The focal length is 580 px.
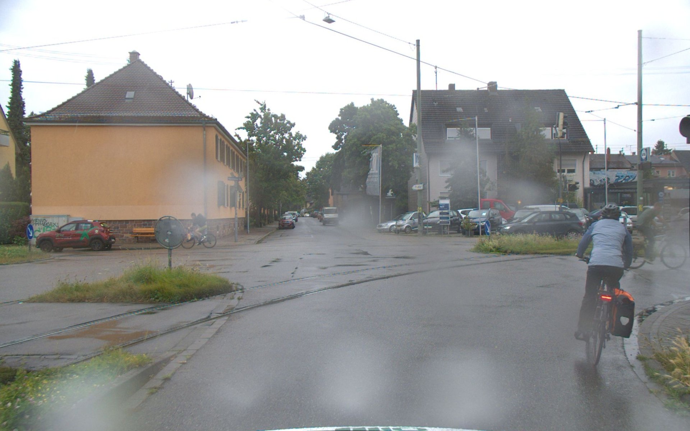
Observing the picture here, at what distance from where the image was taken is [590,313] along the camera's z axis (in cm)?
641

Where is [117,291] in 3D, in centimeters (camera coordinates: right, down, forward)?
(-421, 137, 1046)

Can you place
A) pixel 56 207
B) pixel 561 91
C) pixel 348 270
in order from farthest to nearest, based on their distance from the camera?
1. pixel 561 91
2. pixel 56 207
3. pixel 348 270

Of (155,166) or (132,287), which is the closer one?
(132,287)

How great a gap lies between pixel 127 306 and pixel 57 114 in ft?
90.2

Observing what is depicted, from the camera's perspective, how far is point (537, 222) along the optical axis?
27381mm

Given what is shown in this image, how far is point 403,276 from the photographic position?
14.1m

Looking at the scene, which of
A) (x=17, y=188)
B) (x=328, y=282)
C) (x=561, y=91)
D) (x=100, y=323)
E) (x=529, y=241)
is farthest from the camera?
(x=561, y=91)

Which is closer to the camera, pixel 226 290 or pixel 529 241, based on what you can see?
pixel 226 290

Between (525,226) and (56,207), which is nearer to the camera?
(525,226)

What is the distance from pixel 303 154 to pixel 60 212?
30792 mm

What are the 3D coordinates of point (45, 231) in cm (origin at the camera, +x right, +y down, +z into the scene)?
(-1726, 105, 3285)

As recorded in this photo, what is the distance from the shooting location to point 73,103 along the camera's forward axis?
34.5 metres

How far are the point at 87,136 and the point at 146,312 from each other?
90.6 feet

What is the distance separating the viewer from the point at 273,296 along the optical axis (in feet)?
35.6

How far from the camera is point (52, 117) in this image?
33468 mm

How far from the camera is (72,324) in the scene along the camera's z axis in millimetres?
8290

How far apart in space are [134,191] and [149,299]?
25210mm

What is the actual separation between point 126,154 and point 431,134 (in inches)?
1222

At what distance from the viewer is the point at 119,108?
34.5m

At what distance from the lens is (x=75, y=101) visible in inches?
1366

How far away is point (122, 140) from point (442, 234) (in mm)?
19926

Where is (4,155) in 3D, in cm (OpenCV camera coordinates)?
(-2769, -431, 4643)
